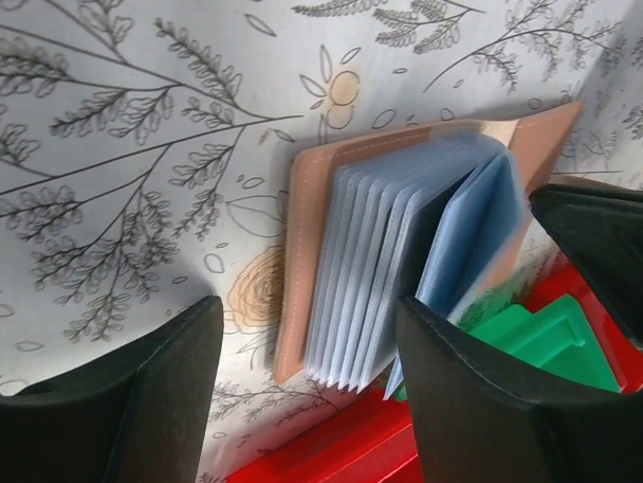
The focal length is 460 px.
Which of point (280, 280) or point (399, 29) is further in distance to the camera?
point (280, 280)

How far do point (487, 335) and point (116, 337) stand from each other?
217mm

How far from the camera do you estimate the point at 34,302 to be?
0.113 m

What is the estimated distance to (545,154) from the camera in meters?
0.218

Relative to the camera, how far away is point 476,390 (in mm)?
77

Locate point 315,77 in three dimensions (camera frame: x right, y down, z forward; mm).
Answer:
(-2, -44, 124)

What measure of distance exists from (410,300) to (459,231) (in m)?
0.029

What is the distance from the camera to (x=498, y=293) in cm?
29.1

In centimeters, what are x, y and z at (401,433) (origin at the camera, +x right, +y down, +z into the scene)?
(3.9, 9.4, 22.3)

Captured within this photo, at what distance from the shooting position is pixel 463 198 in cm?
14.0

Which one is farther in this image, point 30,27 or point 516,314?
point 516,314

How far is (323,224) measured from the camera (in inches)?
5.96

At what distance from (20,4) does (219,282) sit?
0.292 feet

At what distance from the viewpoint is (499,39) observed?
0.519 ft

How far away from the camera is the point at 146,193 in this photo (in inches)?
4.50

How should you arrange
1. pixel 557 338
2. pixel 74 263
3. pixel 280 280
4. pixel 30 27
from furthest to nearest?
pixel 557 338
pixel 280 280
pixel 74 263
pixel 30 27

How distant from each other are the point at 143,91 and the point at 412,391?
0.103m

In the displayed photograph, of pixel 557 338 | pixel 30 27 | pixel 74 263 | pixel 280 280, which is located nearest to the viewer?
pixel 30 27

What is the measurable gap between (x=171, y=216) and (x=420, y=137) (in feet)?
0.294

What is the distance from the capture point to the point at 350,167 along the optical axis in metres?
0.142

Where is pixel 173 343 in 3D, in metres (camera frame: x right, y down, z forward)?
(-0.032, 0.022, 0.099)

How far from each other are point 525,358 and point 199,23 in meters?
0.249
